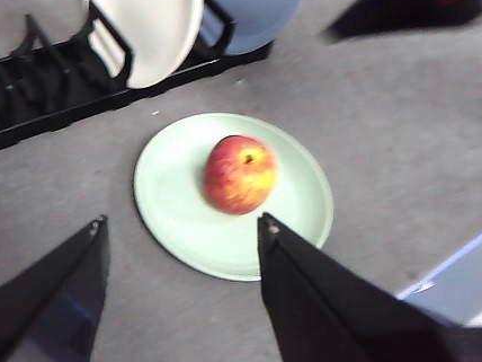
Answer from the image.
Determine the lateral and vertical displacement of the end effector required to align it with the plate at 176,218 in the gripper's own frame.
It's 8 millimeters to the left and 191 millimeters down in the gripper's frame.
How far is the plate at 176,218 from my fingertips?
Looks like 382 millimeters.
